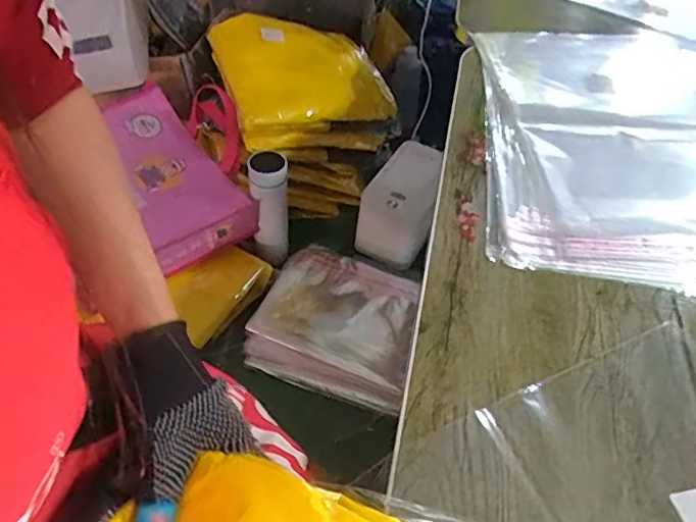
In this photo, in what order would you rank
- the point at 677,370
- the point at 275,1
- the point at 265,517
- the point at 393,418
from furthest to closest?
the point at 275,1 > the point at 393,418 > the point at 677,370 > the point at 265,517

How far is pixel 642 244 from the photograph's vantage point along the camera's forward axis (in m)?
0.55

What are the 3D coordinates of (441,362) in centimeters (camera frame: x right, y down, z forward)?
(7.3, 7.9, 44.5)

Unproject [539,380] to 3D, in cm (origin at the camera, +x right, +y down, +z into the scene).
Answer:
(14.6, 9.1, 43.6)

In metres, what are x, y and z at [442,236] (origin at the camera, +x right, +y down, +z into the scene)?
(0.086, -0.023, 0.520)

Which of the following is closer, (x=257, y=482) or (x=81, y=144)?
(x=257, y=482)

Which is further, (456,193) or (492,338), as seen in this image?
(456,193)

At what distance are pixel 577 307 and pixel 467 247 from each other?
105 mm

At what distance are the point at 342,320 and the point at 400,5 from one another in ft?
2.21

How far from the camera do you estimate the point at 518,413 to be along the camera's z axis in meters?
0.41

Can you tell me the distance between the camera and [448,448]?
1.286 feet

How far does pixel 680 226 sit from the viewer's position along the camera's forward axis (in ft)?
1.89

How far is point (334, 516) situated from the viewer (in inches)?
11.87

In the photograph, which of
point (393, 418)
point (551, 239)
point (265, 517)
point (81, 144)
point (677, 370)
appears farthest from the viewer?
point (393, 418)

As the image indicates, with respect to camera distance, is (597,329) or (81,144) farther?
(597,329)

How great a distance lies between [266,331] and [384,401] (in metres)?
0.22

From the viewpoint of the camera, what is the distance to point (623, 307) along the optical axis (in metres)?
0.49

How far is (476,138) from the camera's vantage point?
0.63 m

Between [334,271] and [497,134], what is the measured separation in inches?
18.85

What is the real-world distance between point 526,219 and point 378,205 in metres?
0.51

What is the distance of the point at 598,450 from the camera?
1.322ft

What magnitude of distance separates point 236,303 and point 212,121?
31.7 cm

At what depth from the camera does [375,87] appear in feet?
3.21
